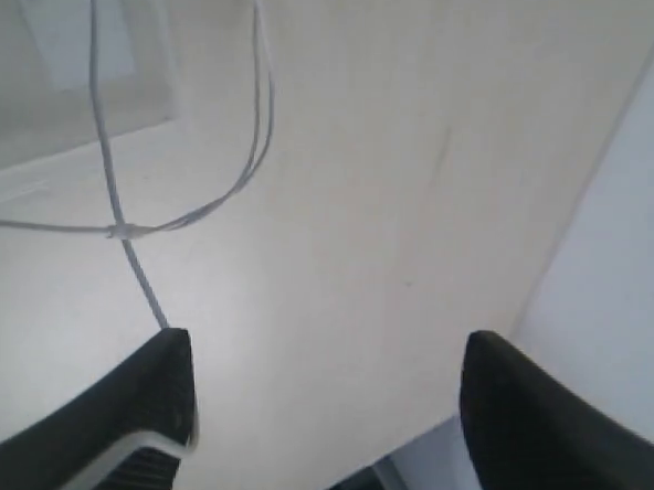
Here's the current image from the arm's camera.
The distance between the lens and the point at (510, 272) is 18.0 inches.
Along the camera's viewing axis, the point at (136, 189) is 8.1 inches out.
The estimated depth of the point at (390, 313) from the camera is 15.6 inches.
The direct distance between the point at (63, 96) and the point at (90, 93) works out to 0.3 inches.
